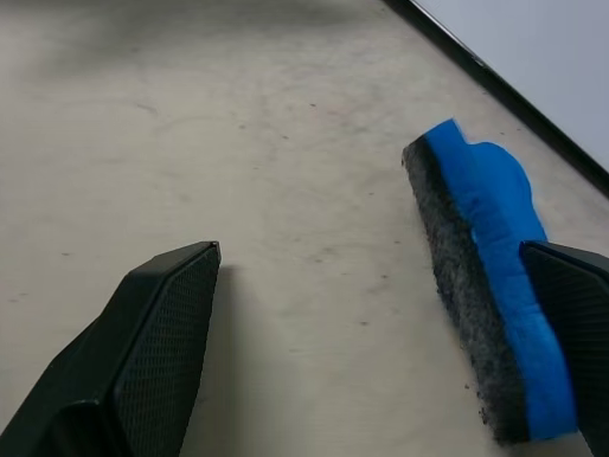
Operator: What's the 3D distance pixel (403, 160) to the eraser at pixel (486, 269)?
Robot: 4.1 centimetres
Operator: Along the viewing direction, how far away is pixel (85, 137)?
Robot: 12.7 centimetres
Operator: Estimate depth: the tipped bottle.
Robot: I'd need a view that shows the tipped bottle, and this one doesn't.
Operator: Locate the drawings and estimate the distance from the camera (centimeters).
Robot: I'd need a view that shows the drawings, and this one doesn't.
Operator: How far does pixel (257, 446) lie from the point of view of this shot?
Robot: 8.8 centimetres
